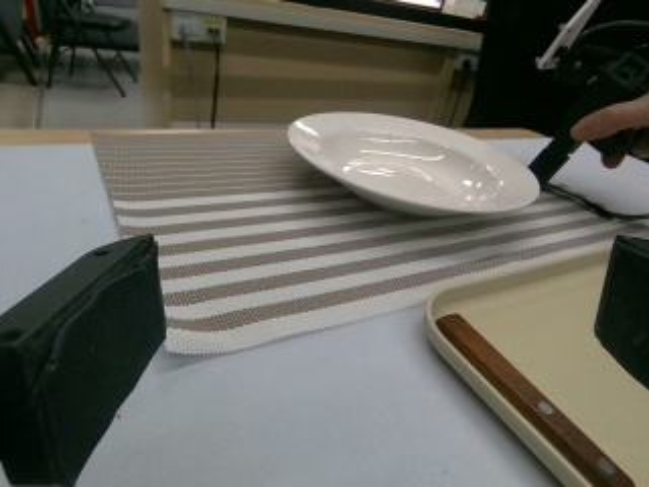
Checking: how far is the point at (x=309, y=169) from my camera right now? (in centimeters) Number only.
39.6
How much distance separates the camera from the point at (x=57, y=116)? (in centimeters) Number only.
239.8
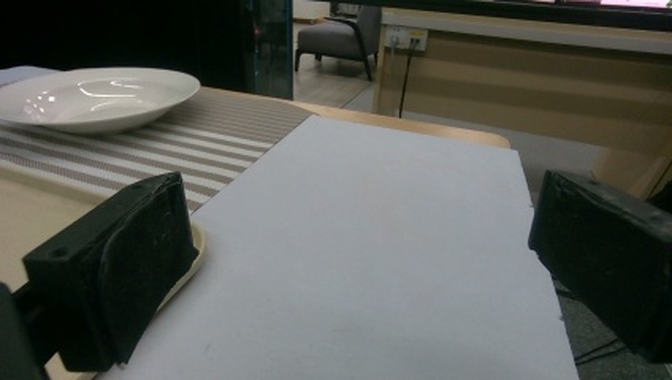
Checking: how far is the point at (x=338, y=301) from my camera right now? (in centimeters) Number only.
20.5
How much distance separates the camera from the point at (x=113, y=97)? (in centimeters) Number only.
45.9
